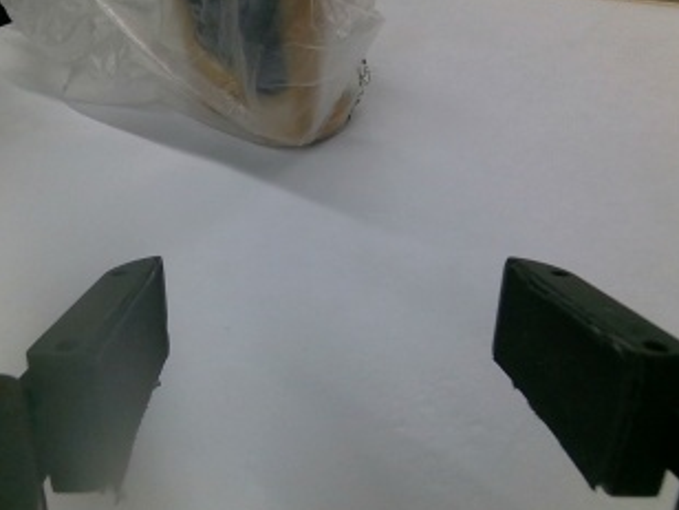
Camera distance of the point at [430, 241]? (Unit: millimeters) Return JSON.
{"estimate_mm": 221}
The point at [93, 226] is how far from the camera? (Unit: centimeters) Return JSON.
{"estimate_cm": 24.2}
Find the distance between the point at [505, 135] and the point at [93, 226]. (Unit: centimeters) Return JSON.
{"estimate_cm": 23.0}
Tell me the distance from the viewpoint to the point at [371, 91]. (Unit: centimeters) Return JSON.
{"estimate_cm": 32.1}
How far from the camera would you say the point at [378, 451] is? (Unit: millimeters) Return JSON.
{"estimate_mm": 155}
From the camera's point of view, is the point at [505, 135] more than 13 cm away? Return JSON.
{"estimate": true}
